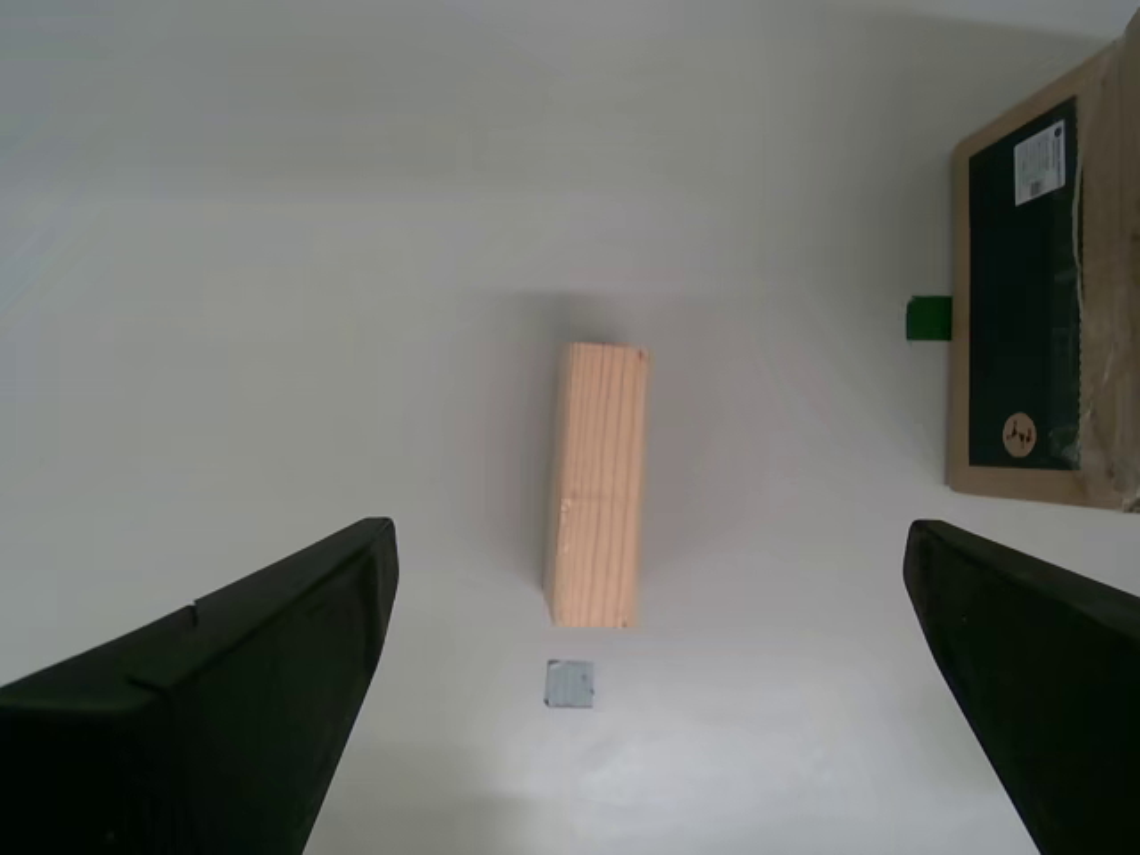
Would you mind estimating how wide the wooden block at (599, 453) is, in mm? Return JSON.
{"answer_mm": 39}
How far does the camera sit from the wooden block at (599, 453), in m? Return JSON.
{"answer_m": 0.303}
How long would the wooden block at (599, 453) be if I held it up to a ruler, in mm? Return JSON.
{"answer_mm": 121}
